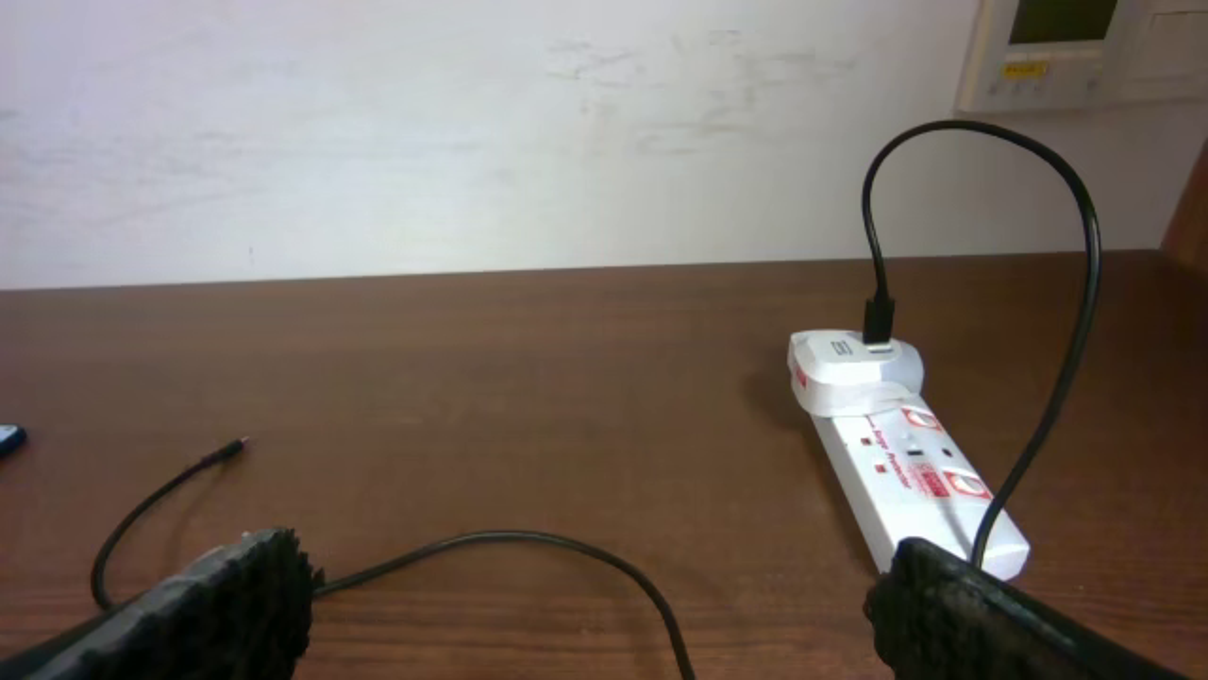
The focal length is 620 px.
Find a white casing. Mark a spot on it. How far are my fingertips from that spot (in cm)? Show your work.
Where the fingertips would meet: pixel (597, 563), depth ~ 9.5 cm
White casing: pixel (916, 492), depth ~ 30.4 cm
Forward = object depth - fingertip depth = 30.4 - 9.5 = 20.9 cm
Right of the fingertips ~ 15.8 cm
Down from the fingertips ~ 4.2 cm
Straight-line distance = sqrt(forward**2 + right**2 + down**2) = sqrt(20.9**2 + 15.8**2 + 4.2**2) = 26.5 cm
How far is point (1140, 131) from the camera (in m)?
0.57
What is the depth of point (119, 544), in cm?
32.6
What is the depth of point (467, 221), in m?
0.61
